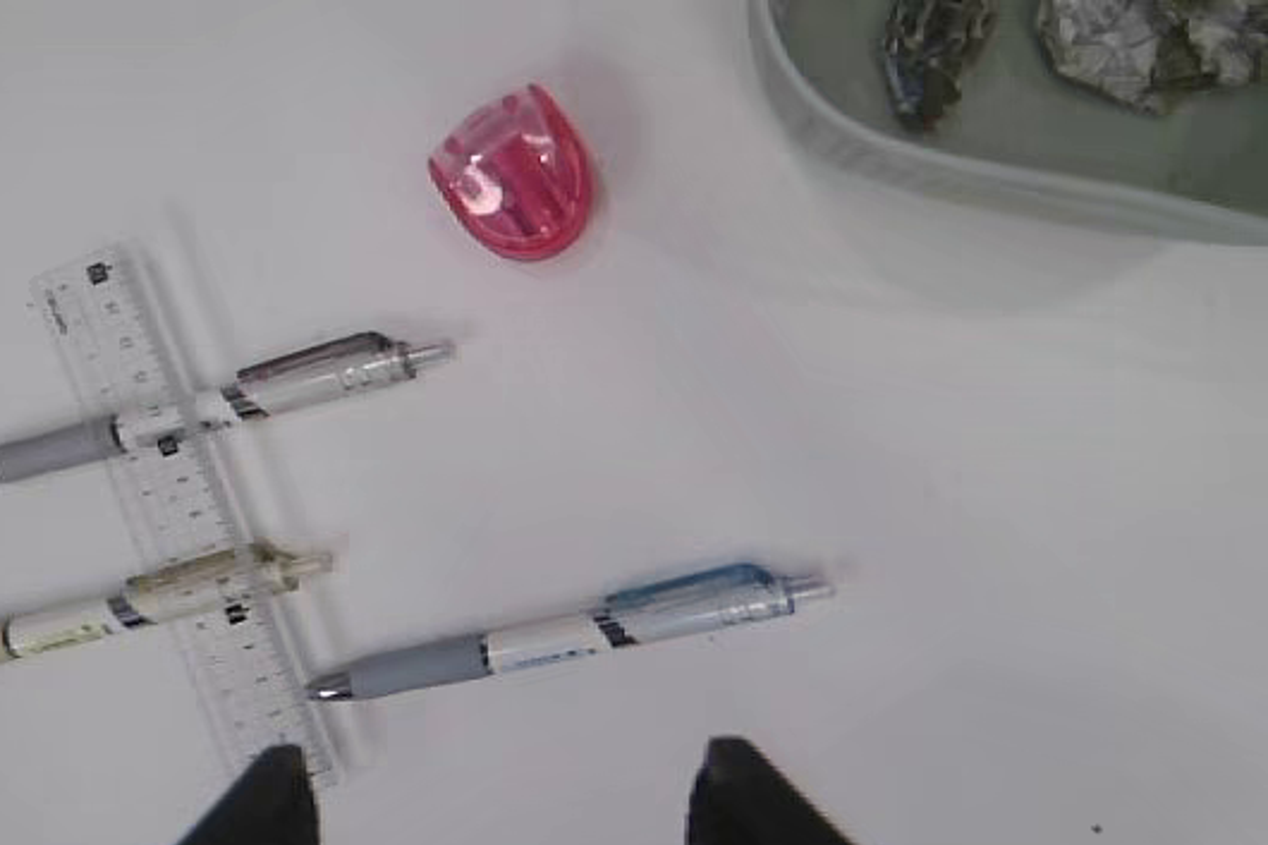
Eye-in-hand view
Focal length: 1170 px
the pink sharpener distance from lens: 30 cm.
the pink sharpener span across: 4 cm.
